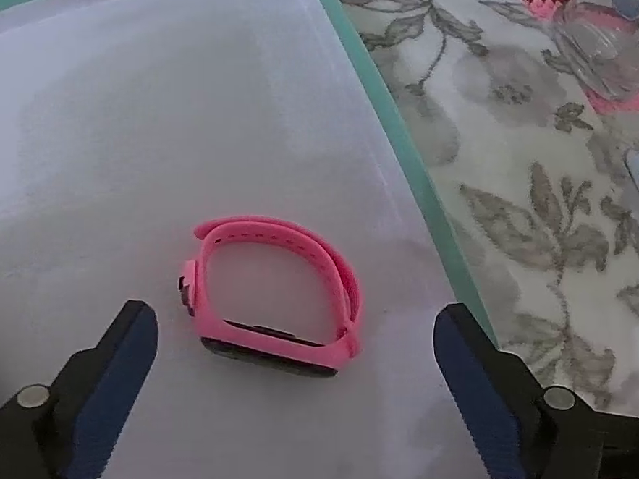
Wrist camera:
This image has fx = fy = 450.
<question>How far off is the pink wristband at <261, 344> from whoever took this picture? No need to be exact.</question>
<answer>about 13 cm</answer>
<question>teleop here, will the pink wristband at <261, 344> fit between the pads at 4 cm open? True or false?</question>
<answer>false</answer>
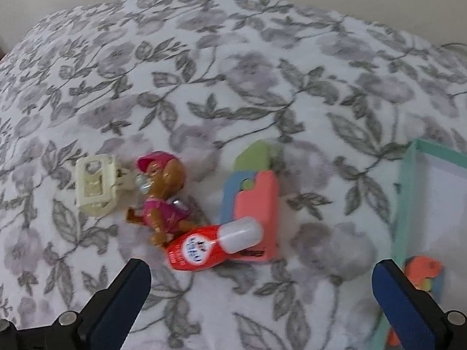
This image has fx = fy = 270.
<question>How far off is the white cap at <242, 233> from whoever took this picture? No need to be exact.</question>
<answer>about 16 cm</answer>
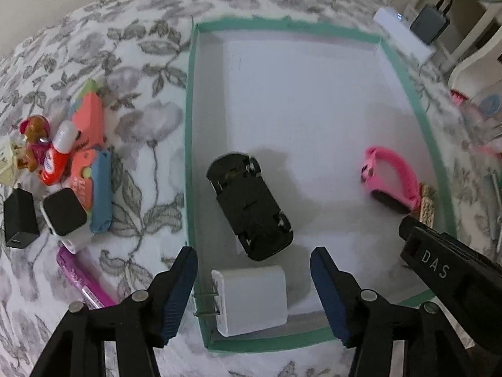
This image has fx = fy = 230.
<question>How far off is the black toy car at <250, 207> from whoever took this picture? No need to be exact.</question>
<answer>about 15 cm</answer>
